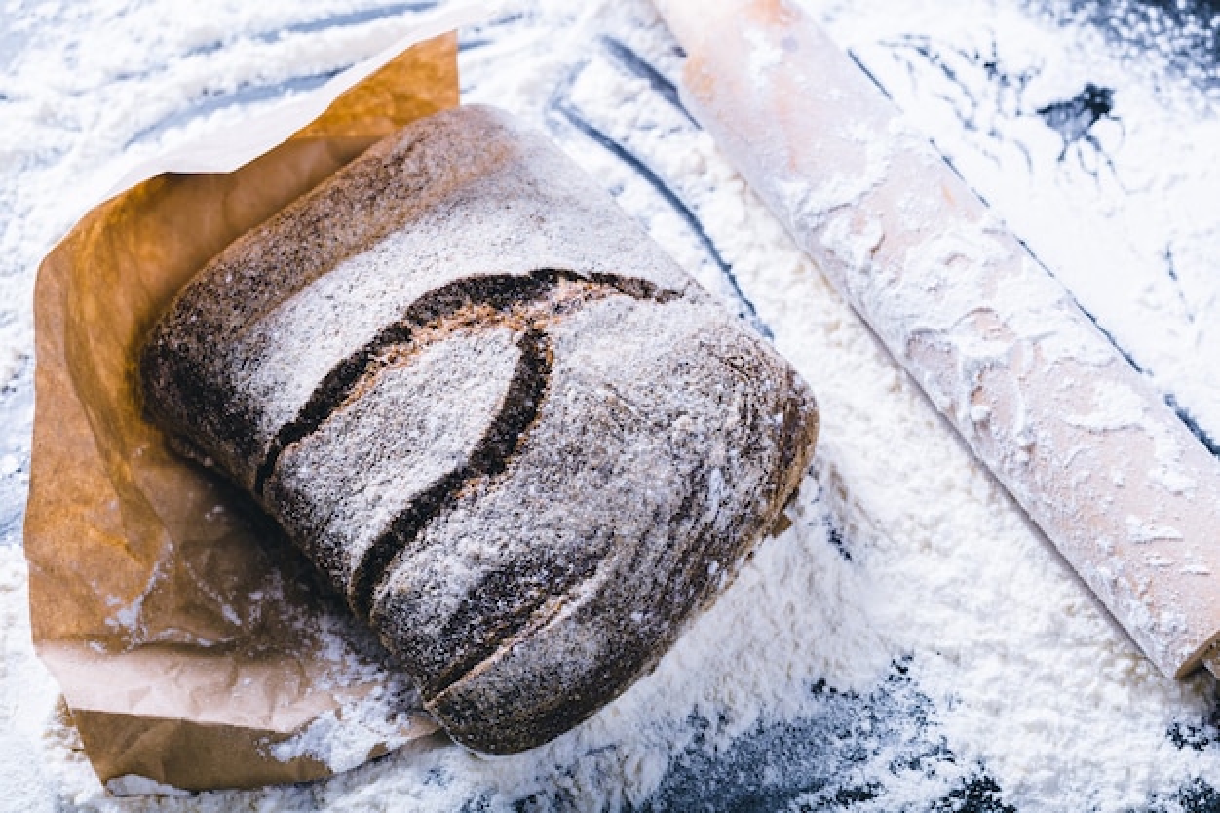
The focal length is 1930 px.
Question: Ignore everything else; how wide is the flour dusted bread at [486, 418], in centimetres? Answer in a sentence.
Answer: From the image, the width of the flour dusted bread at [486, 418] is estimated at 17.0 cm.

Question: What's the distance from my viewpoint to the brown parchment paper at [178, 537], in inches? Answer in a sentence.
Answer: Relative to the camera, the brown parchment paper at [178, 537] sits at a depth of 29.3 in.

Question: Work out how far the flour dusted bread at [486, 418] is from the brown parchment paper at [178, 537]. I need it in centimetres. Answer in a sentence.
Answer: The estimated distance from the brown parchment paper at [178, 537] to the flour dusted bread at [486, 418] is 14.4 cm.

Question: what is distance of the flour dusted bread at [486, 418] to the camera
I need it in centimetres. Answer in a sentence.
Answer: The camera is separated from the flour dusted bread at [486, 418] by 68.6 cm.

